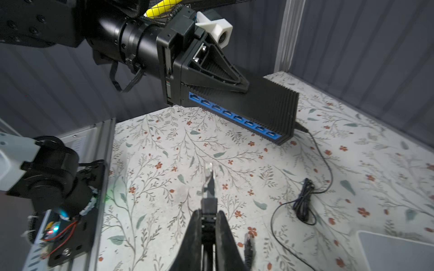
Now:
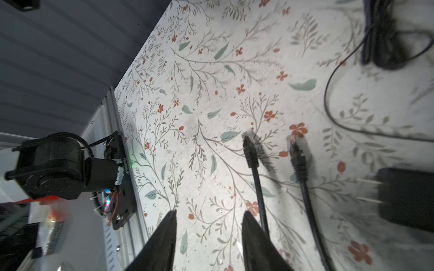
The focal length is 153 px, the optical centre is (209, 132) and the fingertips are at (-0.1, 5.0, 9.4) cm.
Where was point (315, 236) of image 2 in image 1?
out of view
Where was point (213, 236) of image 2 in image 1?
out of view
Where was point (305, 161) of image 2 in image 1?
[252, 254]
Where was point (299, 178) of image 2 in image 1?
[247, 265]
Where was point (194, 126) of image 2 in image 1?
[183, 195]
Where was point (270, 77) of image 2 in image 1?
[244, 189]
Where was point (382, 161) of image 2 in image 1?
[288, 269]
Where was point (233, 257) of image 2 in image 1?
out of view
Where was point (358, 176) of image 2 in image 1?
out of view
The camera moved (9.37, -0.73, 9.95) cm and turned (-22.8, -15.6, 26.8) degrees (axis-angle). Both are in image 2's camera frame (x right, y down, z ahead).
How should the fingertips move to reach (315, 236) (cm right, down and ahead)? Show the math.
In image 1: out of view, so can't triangulate
Depth by eye: about 13.2 cm
Right of the camera: about 9.3 cm
Down from the camera: about 8.5 cm
Offset = (right, down, depth) - fingertips = (9.3, 8.5, 13.2) - (-0.1, 5.0, 9.4) = (9.4, 3.5, 3.8) cm
Would closing now pinch that exact spot? no
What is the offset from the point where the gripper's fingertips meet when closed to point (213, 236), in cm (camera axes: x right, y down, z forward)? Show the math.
In image 1: out of view, so can't triangulate
Depth by eye: about 19.1 cm
Right of the camera: about 0.6 cm
Down from the camera: about 12.3 cm
Offset = (right, down, depth) - fingertips = (0.6, 12.3, 19.1) - (-0.1, 5.0, 9.4) = (0.7, 7.3, 9.7) cm
Would closing now pinch that exact spot? no
